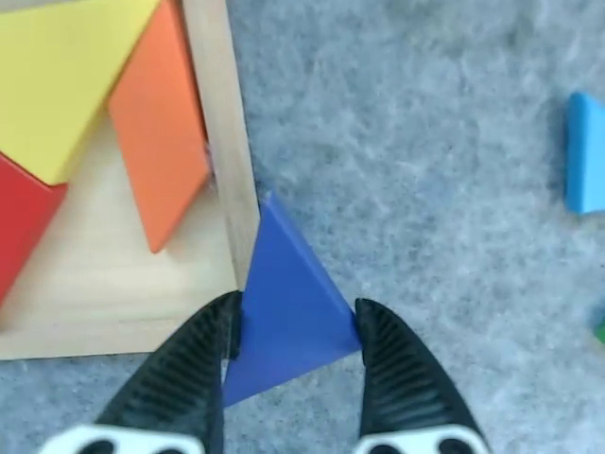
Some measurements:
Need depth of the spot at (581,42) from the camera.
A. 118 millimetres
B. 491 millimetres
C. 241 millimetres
A. 118 millimetres
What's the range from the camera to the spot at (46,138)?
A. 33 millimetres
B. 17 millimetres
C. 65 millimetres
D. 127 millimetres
D. 127 millimetres
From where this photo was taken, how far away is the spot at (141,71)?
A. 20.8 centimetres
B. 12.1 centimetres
B. 12.1 centimetres
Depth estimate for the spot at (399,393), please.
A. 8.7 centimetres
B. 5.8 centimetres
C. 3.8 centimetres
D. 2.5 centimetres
A. 8.7 centimetres
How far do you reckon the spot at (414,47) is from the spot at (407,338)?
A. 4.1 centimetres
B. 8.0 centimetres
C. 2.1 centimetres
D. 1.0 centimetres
B. 8.0 centimetres
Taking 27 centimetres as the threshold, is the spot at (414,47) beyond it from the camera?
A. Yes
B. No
B. No
